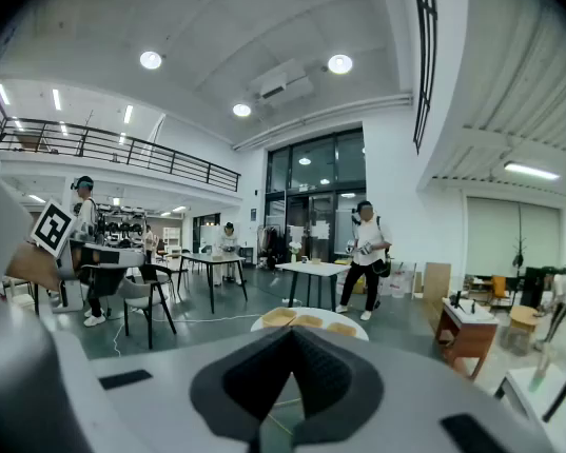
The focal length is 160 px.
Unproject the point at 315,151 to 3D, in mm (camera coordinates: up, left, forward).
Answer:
(2431, -1010, 4874)

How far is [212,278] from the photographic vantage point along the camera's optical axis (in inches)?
79.08

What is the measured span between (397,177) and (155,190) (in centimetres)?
624.2

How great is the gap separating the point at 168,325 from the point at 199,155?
5164mm

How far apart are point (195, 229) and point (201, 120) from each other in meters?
4.787

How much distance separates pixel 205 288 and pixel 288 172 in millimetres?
4208

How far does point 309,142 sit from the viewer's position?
5.031m

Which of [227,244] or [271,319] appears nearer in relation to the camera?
[271,319]

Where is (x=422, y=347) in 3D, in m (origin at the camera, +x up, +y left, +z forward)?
(-1.202, -1.422, 1.001)

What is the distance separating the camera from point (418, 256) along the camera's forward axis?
274.1 cm

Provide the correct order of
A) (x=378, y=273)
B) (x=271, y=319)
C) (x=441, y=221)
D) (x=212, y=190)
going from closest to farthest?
(x=271, y=319), (x=378, y=273), (x=441, y=221), (x=212, y=190)

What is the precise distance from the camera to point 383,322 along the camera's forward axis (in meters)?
1.621

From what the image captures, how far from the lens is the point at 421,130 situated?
2429 millimetres

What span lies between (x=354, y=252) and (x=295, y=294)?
145.4cm

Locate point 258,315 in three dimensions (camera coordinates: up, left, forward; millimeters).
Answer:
(-1193, 344, 1948)

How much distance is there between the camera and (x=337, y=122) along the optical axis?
4122 mm

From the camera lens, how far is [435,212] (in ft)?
8.652

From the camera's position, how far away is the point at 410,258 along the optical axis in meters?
2.836

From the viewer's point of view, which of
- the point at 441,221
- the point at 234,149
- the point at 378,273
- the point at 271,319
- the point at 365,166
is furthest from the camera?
the point at 234,149

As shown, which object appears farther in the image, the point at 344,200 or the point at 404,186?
the point at 344,200

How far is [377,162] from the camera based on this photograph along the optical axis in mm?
3483

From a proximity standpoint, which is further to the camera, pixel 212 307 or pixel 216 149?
pixel 216 149

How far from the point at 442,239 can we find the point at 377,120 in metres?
3.400
